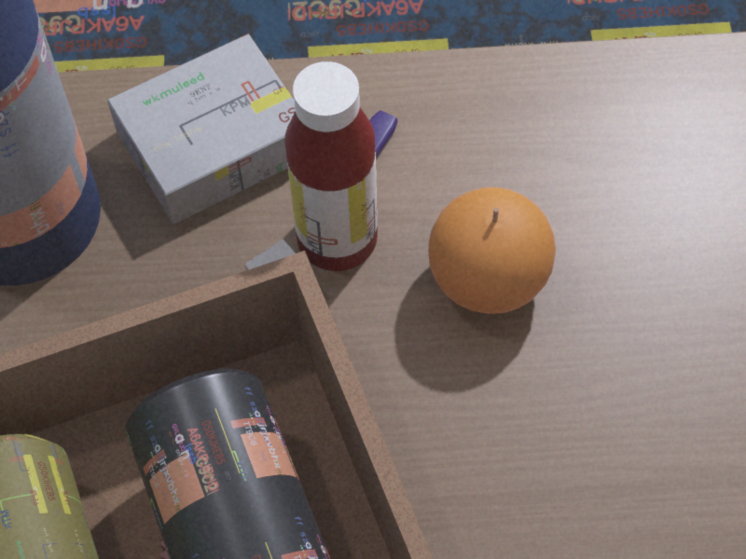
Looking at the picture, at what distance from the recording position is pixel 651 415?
2.396ft

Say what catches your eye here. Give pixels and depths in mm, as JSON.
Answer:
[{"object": "box", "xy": [206, 127], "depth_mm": 780}]

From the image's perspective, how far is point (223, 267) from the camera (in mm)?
775

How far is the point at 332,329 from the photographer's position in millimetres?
673

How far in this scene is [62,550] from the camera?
2.081ft

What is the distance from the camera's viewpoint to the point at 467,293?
724mm

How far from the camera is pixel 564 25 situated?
1.73 meters

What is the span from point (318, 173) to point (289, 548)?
0.18 m

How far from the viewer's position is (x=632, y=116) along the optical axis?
81.7 cm

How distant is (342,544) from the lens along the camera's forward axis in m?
0.70

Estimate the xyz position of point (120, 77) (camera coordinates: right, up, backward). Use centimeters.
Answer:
(-14.4, 11.5, -83.5)

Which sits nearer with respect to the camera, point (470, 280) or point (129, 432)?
point (129, 432)

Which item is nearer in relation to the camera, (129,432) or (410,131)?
(129,432)

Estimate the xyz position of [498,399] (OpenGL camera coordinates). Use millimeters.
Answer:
(63, -60, -736)

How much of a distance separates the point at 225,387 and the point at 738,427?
0.851 feet

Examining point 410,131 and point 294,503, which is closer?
point 294,503

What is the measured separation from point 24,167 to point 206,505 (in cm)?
18.7
